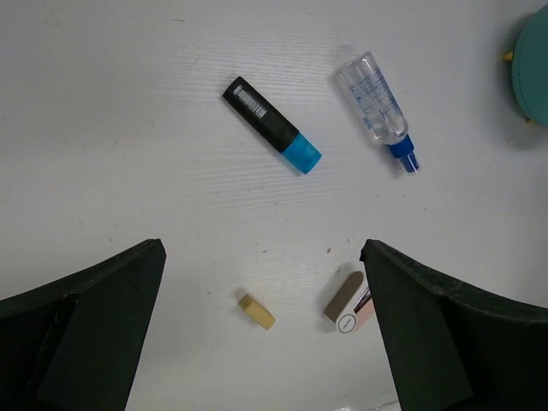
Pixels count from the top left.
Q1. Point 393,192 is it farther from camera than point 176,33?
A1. yes

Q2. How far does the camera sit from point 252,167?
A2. I'd say 31.2 centimeters.

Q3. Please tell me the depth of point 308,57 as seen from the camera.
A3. It's 31.5 centimeters away.

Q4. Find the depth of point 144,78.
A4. 27.3 centimeters or so.

